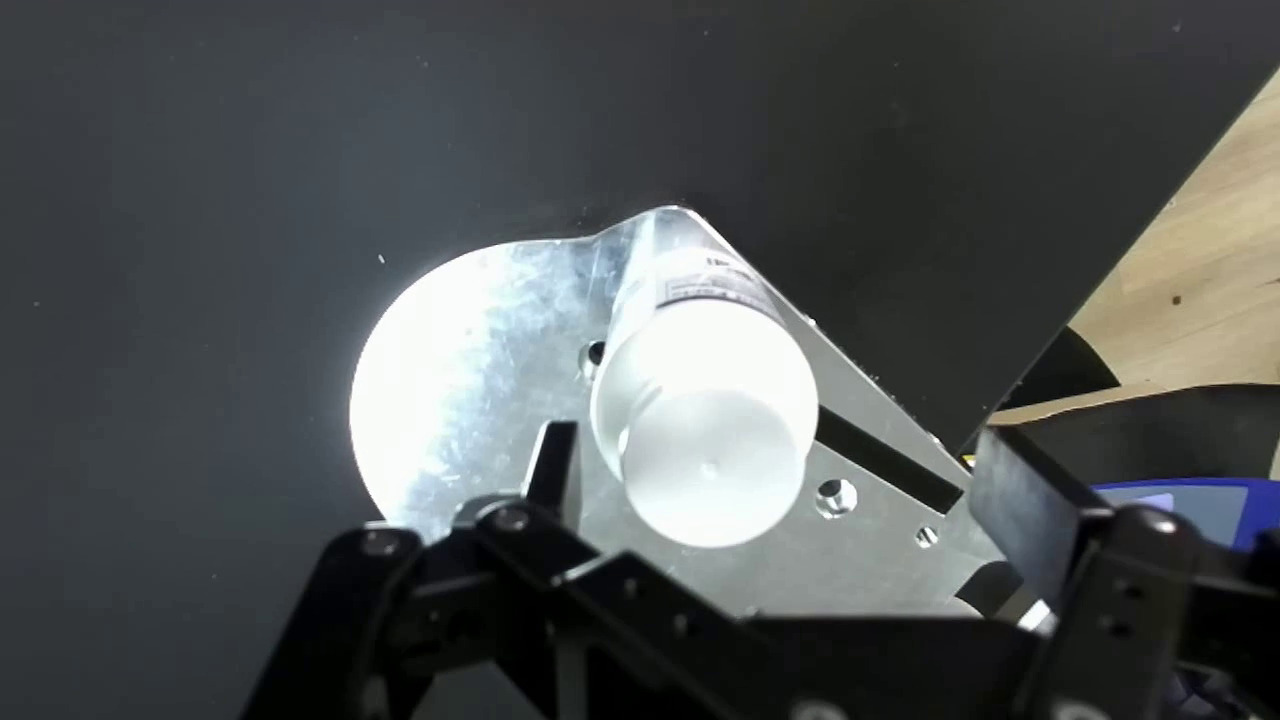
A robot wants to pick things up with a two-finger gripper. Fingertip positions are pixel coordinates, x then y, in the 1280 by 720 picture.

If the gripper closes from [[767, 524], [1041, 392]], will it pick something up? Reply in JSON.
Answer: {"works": false, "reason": "slips"}

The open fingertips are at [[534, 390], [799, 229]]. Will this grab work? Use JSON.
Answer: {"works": false, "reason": "slips"}

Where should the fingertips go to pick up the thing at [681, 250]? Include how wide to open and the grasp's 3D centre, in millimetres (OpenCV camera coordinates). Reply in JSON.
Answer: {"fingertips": [[552, 405], [854, 361]], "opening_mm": 75, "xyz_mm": [14, 5, 180]}

